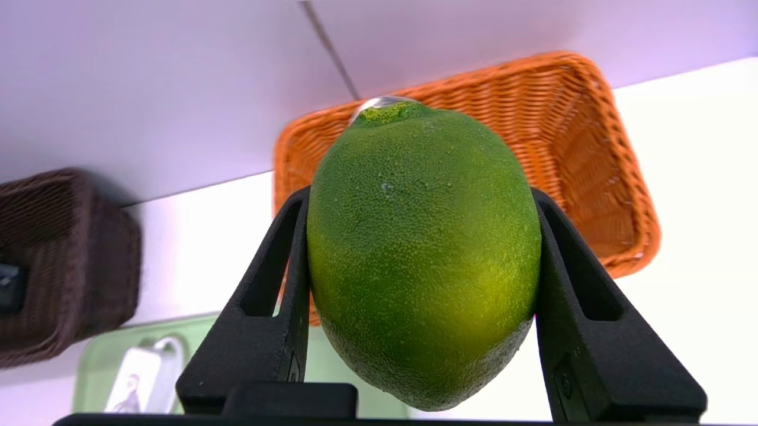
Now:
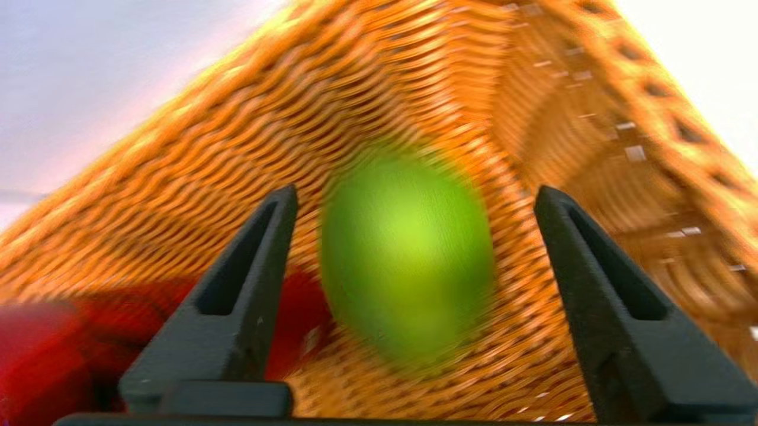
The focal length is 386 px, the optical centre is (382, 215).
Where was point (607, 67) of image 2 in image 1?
[603, 119]
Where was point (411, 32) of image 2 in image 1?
[536, 91]
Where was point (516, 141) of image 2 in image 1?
[561, 152]
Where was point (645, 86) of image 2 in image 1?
[613, 127]
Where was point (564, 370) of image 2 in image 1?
hidden
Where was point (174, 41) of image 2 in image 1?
[455, 62]
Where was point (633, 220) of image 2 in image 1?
[599, 178]
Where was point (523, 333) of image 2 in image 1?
hidden
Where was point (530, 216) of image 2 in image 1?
[556, 189]
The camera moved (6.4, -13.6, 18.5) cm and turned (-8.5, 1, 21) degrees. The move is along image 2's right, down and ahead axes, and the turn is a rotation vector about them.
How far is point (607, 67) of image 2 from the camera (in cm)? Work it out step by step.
Same point in image 1: (603, 119)
Lens distortion: small
With the camera's turn undone = (603, 119) rotated by (8.5, -1, -21) degrees = (546, -20)
Shift in y = -20 - 67 = -87 px
Pixels from centre = -20 - 215 = -235 px
Depth = (focal length * move down - pixels from centre * move ahead) / shift = (386 * (-13.6) - (-235) * 18.5) / (-87) = (-5249.6 - (-4347.5)) / (-87) = -902.1 / (-87) = 10.4 cm
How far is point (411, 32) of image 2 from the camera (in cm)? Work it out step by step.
Same point in image 1: (536, 91)
Lens distortion: small
With the camera's turn undone = (536, 91) rotated by (8.5, -1, -21) degrees = (470, -24)
Shift in x = 470 - 411 = 59 px
Pixels from centre = 470 - 382 = 88 px
Depth = (focal length * move right - pixels from centre * move ahead) / shift = (386 * 6.4 - 88 * 18.5) / 59 = (2470.4 - 1628) / 59 = 842.4 / 59 = 14.3 cm
